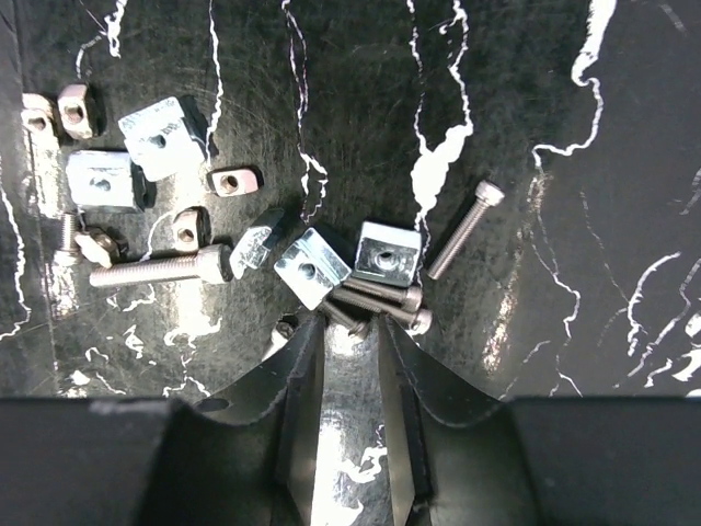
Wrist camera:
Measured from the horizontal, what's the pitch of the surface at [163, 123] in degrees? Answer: 7
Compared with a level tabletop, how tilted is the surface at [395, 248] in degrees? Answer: 10
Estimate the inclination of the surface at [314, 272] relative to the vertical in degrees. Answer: 71
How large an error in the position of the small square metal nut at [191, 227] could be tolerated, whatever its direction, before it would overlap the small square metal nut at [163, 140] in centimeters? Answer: 1
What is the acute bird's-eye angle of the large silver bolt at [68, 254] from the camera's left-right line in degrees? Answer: 88
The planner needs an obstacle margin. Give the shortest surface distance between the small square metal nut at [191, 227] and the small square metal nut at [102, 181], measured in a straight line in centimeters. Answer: 1
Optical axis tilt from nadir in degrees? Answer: 21
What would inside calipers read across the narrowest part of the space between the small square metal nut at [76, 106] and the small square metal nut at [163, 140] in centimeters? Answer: 1
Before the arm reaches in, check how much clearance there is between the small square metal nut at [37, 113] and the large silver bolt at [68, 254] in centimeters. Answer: 2
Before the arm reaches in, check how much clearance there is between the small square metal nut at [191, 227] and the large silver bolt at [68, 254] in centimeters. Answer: 3
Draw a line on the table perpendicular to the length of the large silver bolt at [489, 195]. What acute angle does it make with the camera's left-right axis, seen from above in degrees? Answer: 27
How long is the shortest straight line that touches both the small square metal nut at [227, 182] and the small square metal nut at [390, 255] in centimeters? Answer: 3
